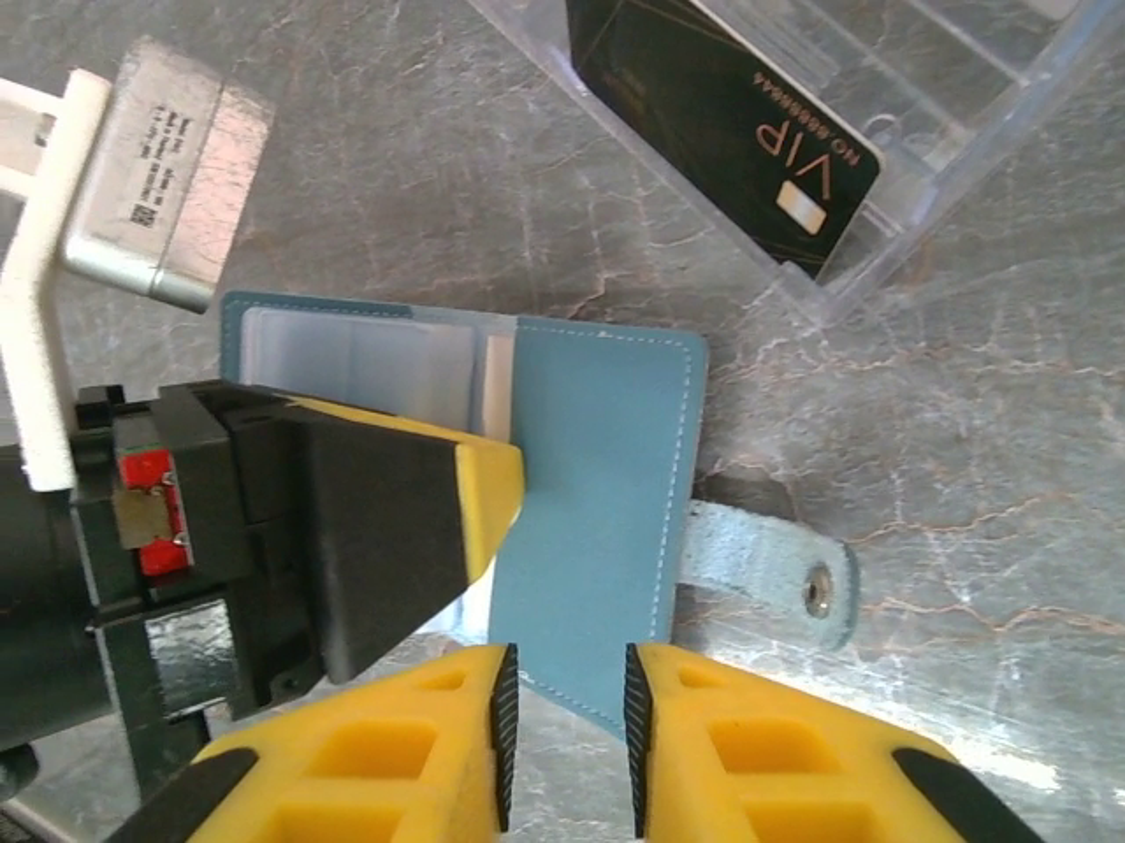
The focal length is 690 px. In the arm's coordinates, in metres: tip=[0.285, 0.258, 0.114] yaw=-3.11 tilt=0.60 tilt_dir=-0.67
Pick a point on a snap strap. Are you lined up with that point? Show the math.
Snap strap: at (776, 569)
Where the gripper would land if lowered vertically: (731, 535)
Gap right in the picture ≈ 0.011 m
Gap up in the picture ≈ -0.007 m
Picture right, in the arm's axes = (cos(yaw), sin(yaw)) = (cos(-3.11), sin(-3.11)) = (-1.000, -0.032)
Picture up, in the arm's axes = (-sin(yaw), cos(yaw)) = (0.032, -1.000)
Move = gap right · picture right + gap up · picture up = 0.011 · (-1.000, -0.032) + (-0.007) · (0.032, -1.000) = (-0.011, 0.007) m
Goal = tip + move = (0.285, 0.258) + (-0.011, 0.007) = (0.274, 0.265) m
Distance to move = √((-0.011)² + 0.007²) = 0.013 m
Lined up (within 0.02 m)? 0.013 < 0.02, so yes
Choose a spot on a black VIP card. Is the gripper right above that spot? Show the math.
Black VIP card: at (721, 123)
Where the gripper would land if lowered vertically: (731, 535)
Gap right in the picture ≈ 0.001 m
Gap up in the picture ≈ 0.092 m
Picture right, in the arm's axes = (cos(yaw), sin(yaw)) = (cos(-3.11), sin(-3.11)) = (-1.000, -0.032)
Picture up, in the arm's axes = (-sin(yaw), cos(yaw)) = (0.032, -1.000)
Move = gap right · picture right + gap up · picture up = 0.001 · (-1.000, -0.032) + 0.092 · (0.032, -1.000) = (0.002, -0.092) m
Goal = tip + move = (0.285, 0.258) + (0.002, -0.092) = (0.287, 0.166) m
Distance to move = √(0.002² + (-0.092)²) = 0.092 m
Lined up (within 0.02 m)? 0.092 ≥ 0.02, so no
